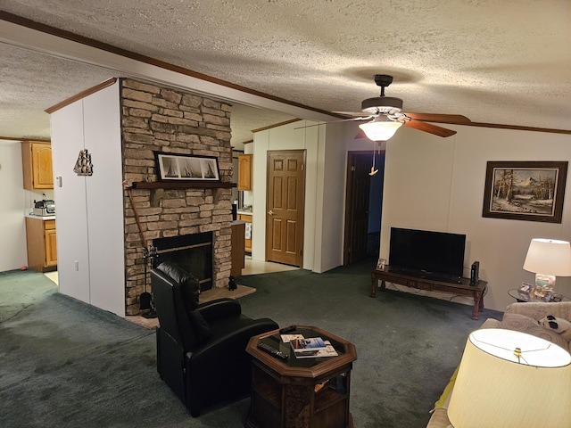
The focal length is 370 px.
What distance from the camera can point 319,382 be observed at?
2.02m

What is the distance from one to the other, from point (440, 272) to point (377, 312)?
1.00 meters

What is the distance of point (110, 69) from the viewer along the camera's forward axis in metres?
3.03

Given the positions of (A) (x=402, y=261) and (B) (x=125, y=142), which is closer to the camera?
(B) (x=125, y=142)

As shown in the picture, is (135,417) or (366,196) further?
(366,196)

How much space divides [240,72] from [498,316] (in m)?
4.03

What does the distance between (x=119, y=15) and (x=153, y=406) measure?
2.52 m

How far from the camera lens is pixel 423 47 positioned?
207 centimetres

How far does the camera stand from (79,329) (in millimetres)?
3666

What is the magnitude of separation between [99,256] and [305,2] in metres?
3.53

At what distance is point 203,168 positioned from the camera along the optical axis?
171 inches

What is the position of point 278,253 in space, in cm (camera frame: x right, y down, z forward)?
(-12, 73, 671)

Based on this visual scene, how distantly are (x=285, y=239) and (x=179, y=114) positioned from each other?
10.5ft

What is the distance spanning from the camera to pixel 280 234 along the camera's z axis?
262 inches

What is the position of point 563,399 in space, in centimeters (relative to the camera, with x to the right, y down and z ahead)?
(74, 49, 97)

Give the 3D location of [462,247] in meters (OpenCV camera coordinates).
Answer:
(2.19, 0.41, 4.52)

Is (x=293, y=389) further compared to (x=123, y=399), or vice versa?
(x=123, y=399)

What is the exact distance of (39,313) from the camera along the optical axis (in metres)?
4.12

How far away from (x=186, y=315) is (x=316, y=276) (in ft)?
12.3

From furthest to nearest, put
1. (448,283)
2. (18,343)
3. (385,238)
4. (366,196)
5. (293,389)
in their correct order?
(366,196) > (385,238) > (448,283) > (18,343) > (293,389)

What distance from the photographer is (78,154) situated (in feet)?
13.8

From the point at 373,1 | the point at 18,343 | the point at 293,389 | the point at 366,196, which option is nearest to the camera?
the point at 373,1

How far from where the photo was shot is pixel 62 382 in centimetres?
276
